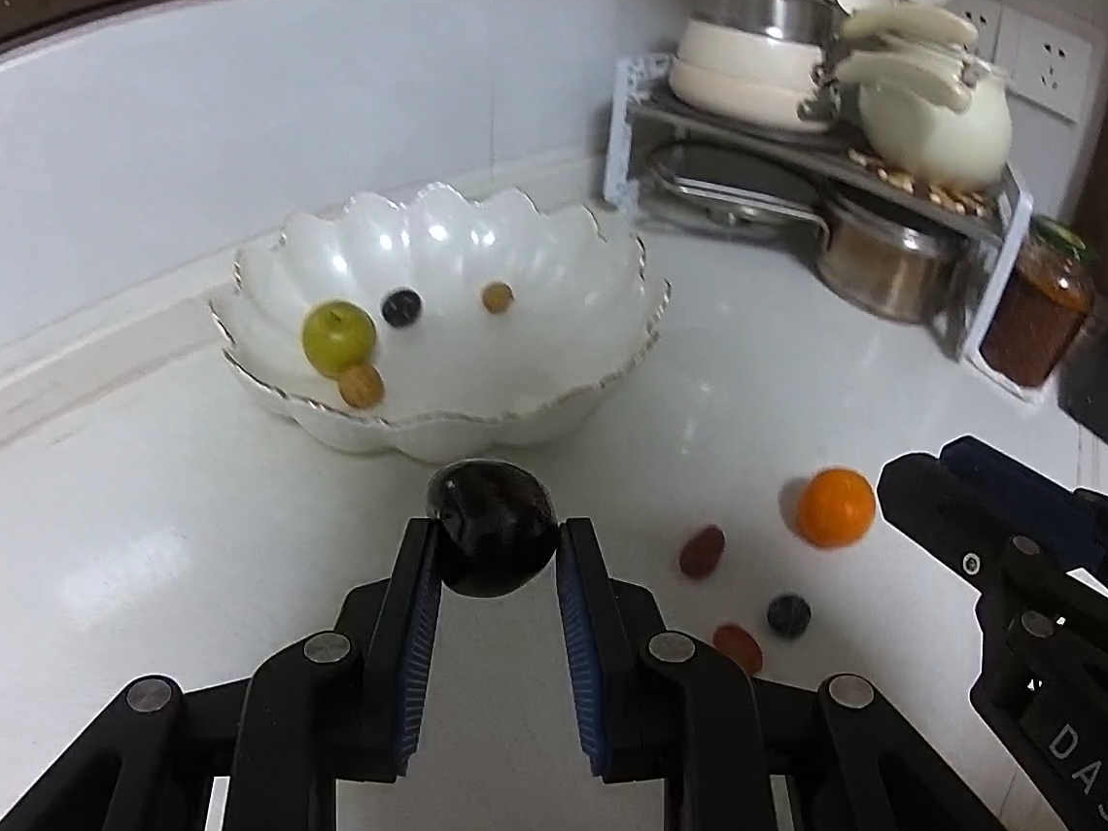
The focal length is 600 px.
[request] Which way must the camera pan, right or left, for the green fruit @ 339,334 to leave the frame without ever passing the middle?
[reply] Right
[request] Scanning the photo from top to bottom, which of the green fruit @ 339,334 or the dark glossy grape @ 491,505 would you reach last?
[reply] The dark glossy grape
